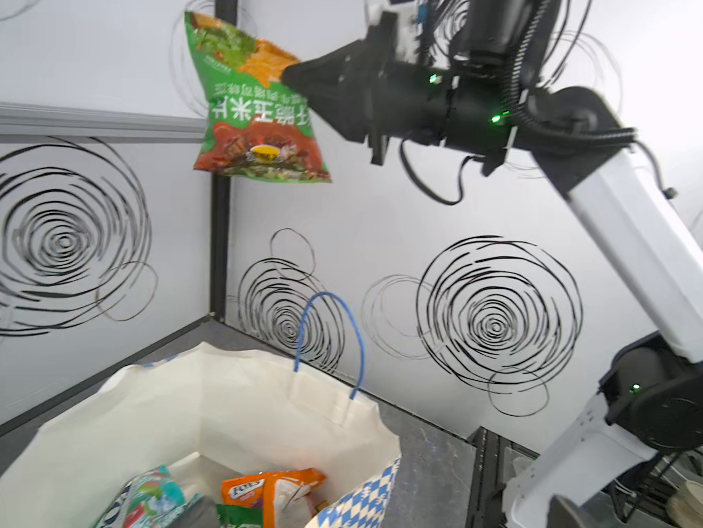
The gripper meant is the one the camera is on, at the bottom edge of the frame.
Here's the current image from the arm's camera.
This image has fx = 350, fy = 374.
**Say how far the tool tip is from the green snack packet at (x=261, y=143).**
12.6 in

